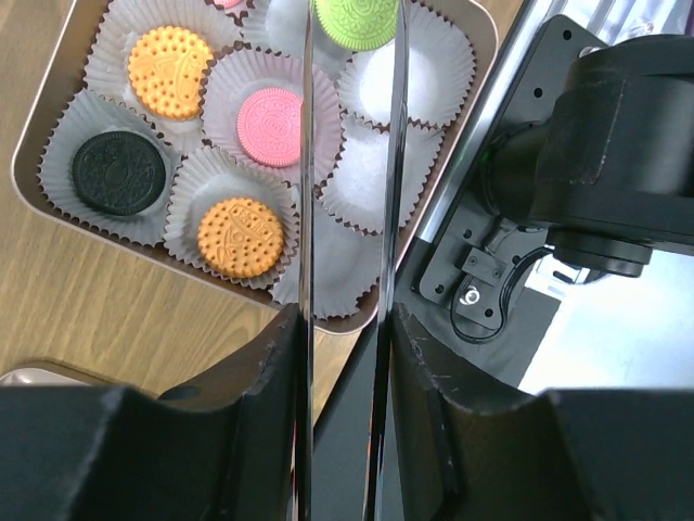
What's the depth of the spot at column 593, row 114 in this frame?
1) 28 cm
2) 9 cm
3) 49 cm
4) 16 cm
Answer:
4)
What is the distance between the camera and the box seen at column 35, row 131?
1) 36 cm
2) 10 cm
3) 6 cm
4) 19 cm
Answer:
4)
farther from camera: the spot at column 241, row 465 or the green cookie seen at column 355, row 22?
1) the green cookie seen at column 355, row 22
2) the spot at column 241, row 465
Answer:
1)
